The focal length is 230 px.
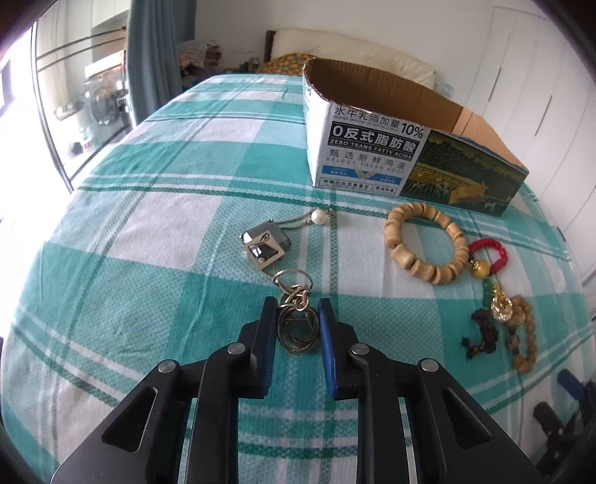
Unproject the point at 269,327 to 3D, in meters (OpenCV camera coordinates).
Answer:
(-0.011, 0.033, 0.091)

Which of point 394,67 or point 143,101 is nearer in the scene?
point 143,101

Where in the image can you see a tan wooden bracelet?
(425,242)

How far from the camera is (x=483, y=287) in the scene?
0.15 metres

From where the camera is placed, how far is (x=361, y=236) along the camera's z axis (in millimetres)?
171

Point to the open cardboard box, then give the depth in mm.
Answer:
[373, 149], 168 mm

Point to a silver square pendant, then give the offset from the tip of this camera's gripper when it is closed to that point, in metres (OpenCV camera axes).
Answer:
(265, 246), offset (-0.018, -0.035, 0.010)

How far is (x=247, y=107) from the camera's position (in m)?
0.32

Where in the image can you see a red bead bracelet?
(492, 257)

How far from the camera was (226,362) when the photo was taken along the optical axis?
2.68 inches

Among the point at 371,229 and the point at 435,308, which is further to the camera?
the point at 371,229

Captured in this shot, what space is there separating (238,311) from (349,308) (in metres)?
0.07

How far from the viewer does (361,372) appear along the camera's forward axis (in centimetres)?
6.8

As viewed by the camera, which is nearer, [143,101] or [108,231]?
[108,231]

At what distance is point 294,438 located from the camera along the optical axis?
0.08 metres

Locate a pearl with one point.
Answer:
[319,217]

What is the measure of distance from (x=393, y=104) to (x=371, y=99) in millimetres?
39

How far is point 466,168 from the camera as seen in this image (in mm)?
171

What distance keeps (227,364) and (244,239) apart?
0.09 meters

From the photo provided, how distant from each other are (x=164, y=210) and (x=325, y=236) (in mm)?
130

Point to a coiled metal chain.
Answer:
(296, 324)

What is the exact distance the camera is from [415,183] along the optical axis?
0.19 m

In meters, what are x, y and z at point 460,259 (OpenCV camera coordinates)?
(0.135, 0.010, 0.154)
